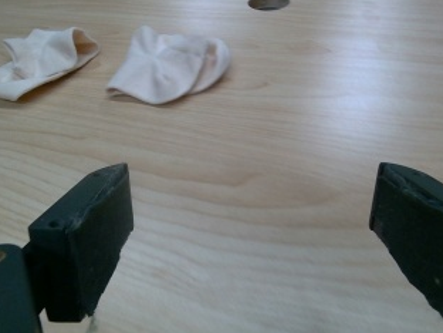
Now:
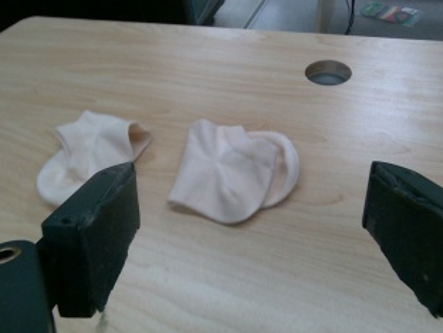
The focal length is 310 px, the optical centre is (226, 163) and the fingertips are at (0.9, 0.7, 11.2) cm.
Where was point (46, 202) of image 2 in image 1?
out of view
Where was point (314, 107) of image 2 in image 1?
[252, 25]
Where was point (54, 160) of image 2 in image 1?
[1, 68]
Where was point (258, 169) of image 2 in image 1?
[190, 59]
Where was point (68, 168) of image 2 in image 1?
[14, 69]
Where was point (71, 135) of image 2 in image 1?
[19, 46]
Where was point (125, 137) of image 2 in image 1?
[70, 41]
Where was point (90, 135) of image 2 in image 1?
[37, 45]
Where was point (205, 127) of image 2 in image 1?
[146, 32]
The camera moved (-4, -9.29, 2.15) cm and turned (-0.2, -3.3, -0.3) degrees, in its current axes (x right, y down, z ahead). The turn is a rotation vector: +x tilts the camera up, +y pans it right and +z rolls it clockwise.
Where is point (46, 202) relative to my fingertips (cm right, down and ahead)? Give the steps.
Match in image 1: out of view, so can't triangulate
Depth ≈ 26.8 cm
Right of the camera = (x - centre x) * depth / focal length = (46 - 226) * 26.8 / 310 = -15.6 cm
Down from the camera = (y - centre y) * depth / focal length = (202 - 163) * 26.8 / 310 = 3.4 cm
From the fingertips = (right, down, depth) - fingertips = (-15.6, 3.4, 26.8) - (0.9, 0.7, 11.2) = (-16.5, 2.7, 15.6) cm
Between the fingers? no
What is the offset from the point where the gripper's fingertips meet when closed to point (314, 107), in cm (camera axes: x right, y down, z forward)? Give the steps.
Match in image 1: (252, 25)
Lens distortion: small
Corrected for the turn = (252, 25) rotated by (0.2, 3.3, 0.3) degrees = (271, 23)
Shift in y = 23 - 107 = -84 px
Pixels from centre = 23 - 163 = -140 px
Depth = (focal length * move down - pixels from centre * move ahead) / shift = (310 * (-9.29) - (-140) * 2.15) / (-84) = (-2879.9 - (-301)) / (-84) = -2578.9 / (-84) = 30.7 cm
Right of the camera = (x - centre x) * depth / focal length = (314 - 226) * 30.7 / 310 = 8.7 cm
Down from the camera = (y - centre y) * depth / focal length = (107 - 163) * 30.7 / 310 = -5.5 cm
From the fingertips = (right, down, depth) - fingertips = (8.7, -5.5, 30.7) - (0.9, 0.7, 11.2) = (7.8, -6.2, 19.5) cm
Between the fingers? no
